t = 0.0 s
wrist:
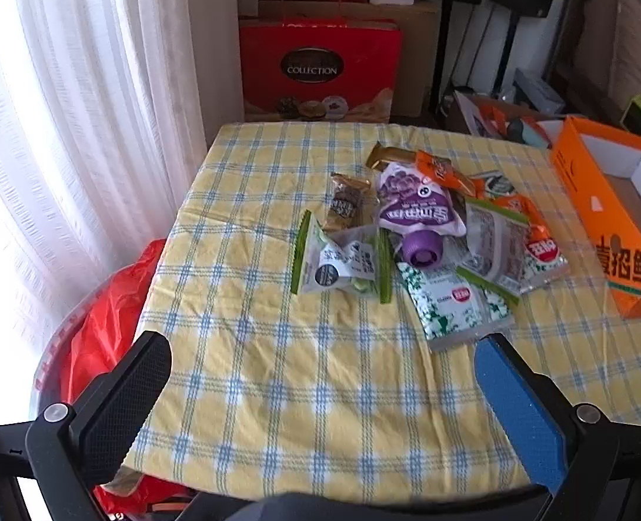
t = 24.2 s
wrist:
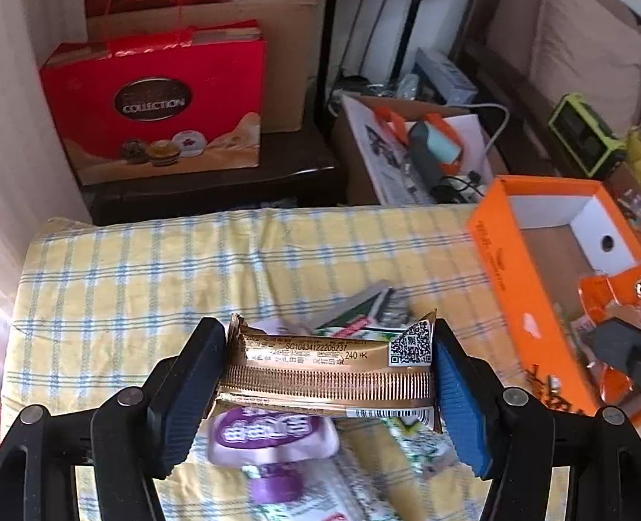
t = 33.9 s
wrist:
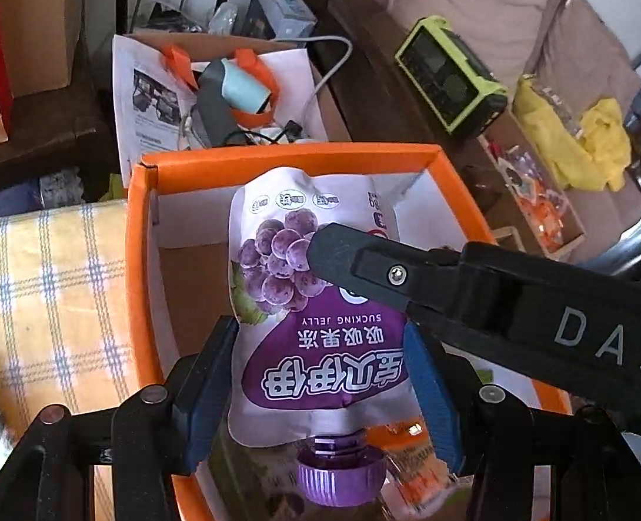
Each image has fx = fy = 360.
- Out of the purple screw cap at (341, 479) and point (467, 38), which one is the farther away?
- point (467, 38)
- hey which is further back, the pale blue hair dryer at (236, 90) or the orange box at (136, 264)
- the pale blue hair dryer
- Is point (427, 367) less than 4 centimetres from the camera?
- no
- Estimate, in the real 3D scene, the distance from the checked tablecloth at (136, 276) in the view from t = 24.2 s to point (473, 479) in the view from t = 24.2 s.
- approx. 30.2 centimetres
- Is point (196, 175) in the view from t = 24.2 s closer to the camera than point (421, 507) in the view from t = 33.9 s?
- no
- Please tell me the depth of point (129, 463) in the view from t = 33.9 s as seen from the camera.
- approx. 5.5 centimetres
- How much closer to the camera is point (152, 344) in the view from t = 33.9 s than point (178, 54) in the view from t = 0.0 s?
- 19.6 centimetres
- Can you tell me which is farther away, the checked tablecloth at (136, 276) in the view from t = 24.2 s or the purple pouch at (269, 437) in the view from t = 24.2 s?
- the checked tablecloth
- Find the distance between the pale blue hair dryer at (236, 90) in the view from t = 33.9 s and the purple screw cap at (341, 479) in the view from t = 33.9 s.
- approx. 49.9 centimetres
